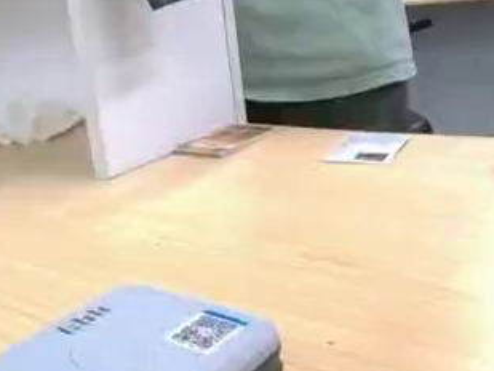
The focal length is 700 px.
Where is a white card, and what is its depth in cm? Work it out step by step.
Position in the image: (368, 146)
Edges: (334, 148), (400, 148)
Span in the image = 400 − 334 = 66 px
Real span ≈ 5.3 cm
Distance = focal length × real span / span in the image = 700 × 5.3 / 66 = 56.2 cm
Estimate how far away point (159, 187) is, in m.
0.528
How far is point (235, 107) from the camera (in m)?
0.696
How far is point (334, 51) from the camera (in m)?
0.746
